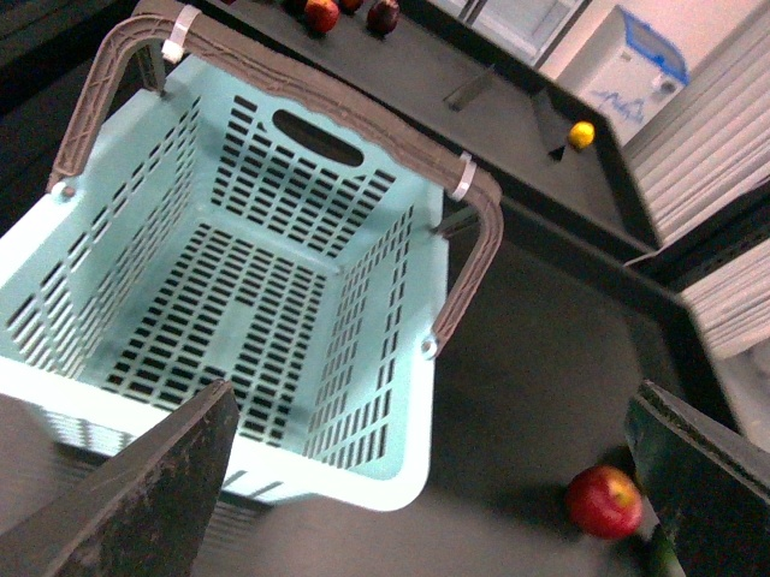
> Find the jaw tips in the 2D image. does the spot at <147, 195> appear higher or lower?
higher
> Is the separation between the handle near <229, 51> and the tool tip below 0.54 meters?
yes
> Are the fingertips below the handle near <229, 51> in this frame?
yes
